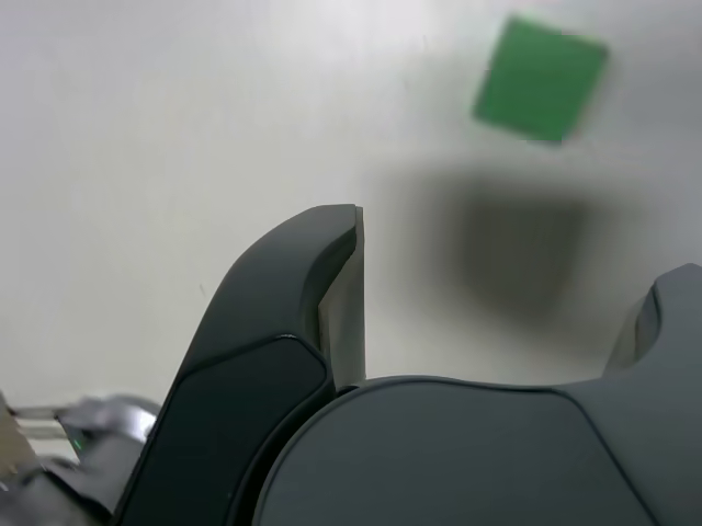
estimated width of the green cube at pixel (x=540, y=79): 50 mm
